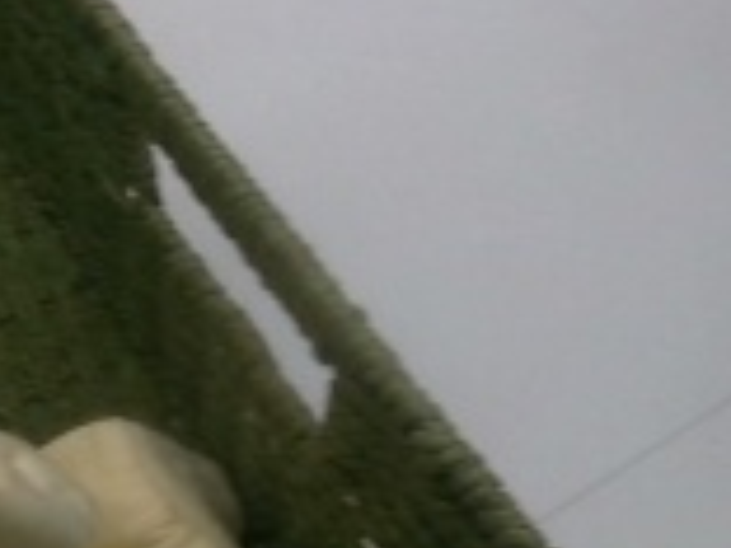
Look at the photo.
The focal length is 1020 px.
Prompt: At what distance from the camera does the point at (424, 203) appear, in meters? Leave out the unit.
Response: 0.360

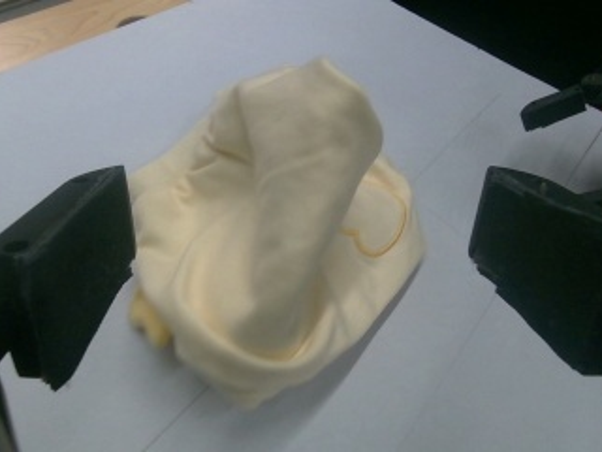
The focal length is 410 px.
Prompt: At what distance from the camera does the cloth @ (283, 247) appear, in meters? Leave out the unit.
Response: 0.169

